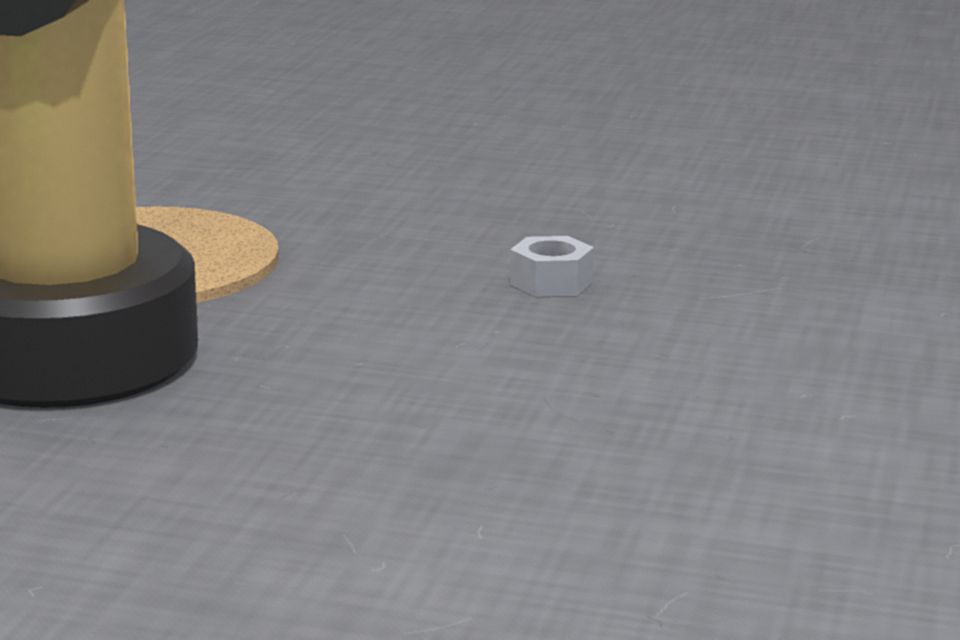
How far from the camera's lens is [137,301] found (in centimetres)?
62.5

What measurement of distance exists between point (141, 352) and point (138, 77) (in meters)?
0.39

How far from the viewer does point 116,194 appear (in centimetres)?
63.1

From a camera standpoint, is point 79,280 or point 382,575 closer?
point 382,575

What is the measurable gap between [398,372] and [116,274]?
0.308 feet

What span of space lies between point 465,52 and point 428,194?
23.3cm

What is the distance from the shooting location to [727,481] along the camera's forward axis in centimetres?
58.5

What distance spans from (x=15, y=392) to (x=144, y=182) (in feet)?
0.75

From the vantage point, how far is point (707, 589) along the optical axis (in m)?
0.53

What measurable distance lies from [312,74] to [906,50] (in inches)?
12.03

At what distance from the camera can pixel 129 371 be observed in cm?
63.0

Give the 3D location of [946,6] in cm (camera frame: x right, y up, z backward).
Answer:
(26.1, 17.5, -115.1)

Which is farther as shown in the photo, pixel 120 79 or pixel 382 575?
pixel 120 79

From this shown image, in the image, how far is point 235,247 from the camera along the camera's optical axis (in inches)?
29.68

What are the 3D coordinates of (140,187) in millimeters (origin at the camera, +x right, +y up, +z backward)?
(-137, 54, -832)

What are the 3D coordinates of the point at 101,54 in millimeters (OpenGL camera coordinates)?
(-112, 79, -612)

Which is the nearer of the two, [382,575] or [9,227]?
[382,575]

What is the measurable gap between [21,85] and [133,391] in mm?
99

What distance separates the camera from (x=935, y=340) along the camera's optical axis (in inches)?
27.03

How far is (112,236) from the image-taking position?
2.078 feet

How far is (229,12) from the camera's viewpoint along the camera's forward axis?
112.1cm
